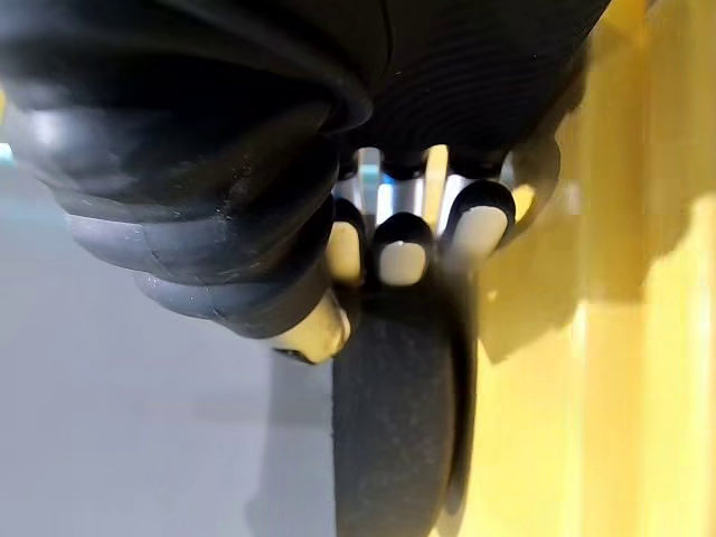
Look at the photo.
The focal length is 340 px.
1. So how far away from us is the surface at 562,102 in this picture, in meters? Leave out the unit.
0.086
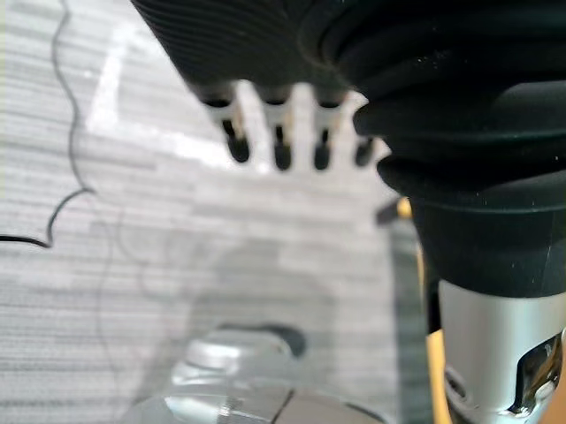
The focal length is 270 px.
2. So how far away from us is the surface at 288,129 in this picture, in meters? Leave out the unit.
0.183
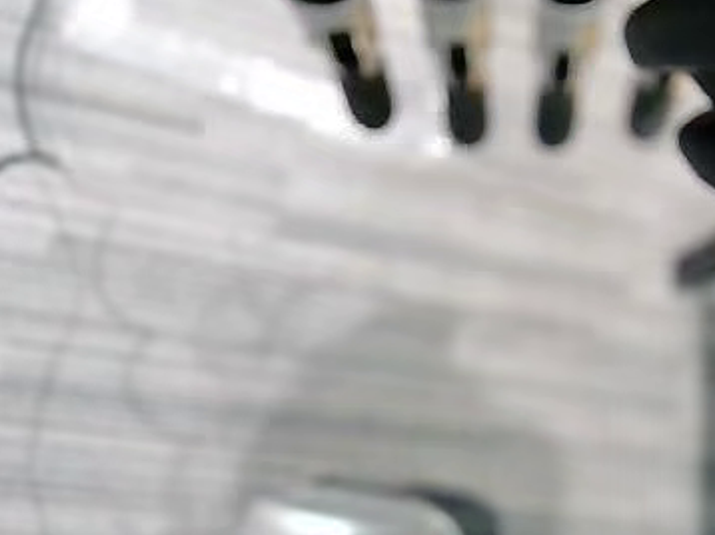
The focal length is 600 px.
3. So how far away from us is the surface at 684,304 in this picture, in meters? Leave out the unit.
0.664
